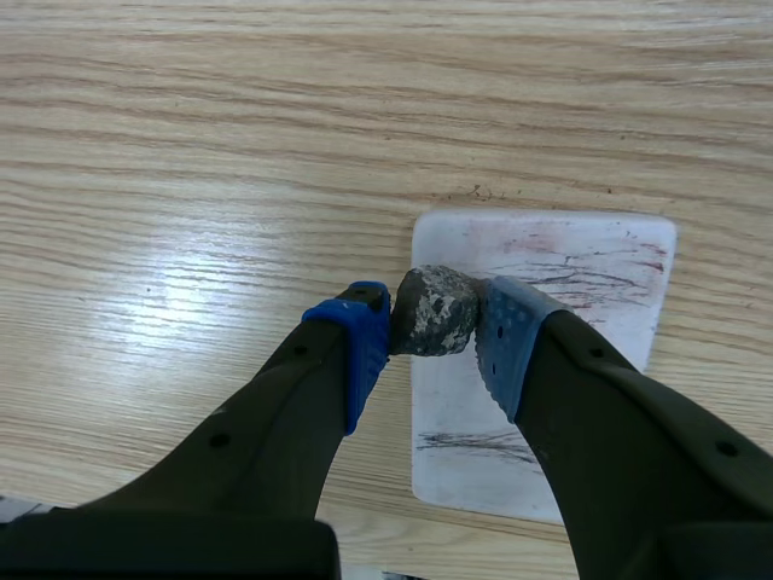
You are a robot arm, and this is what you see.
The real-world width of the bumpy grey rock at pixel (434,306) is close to 2.3 cm.
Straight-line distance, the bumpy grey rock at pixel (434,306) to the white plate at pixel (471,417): 3.7 cm.
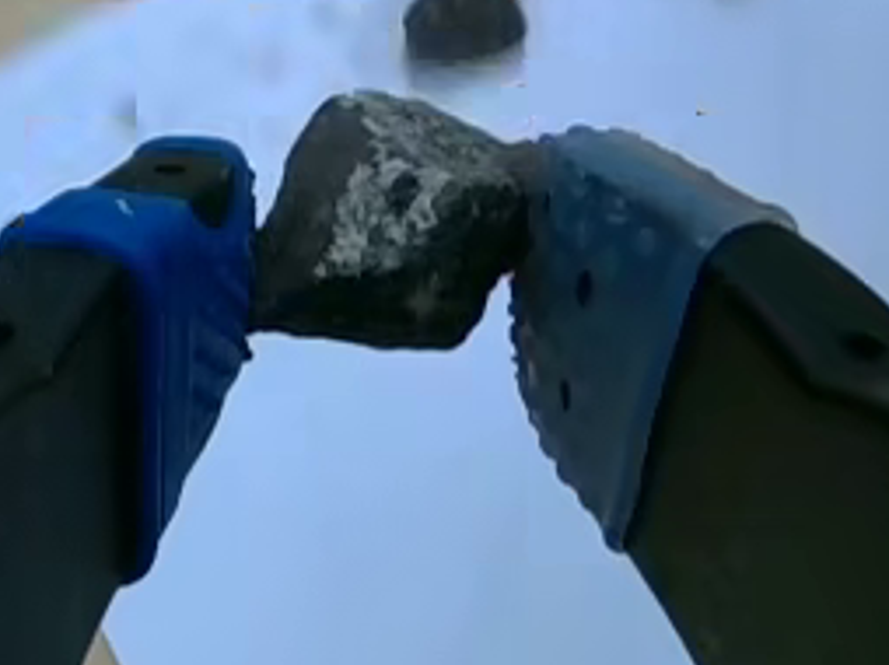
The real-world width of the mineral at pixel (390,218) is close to 2.4 cm.
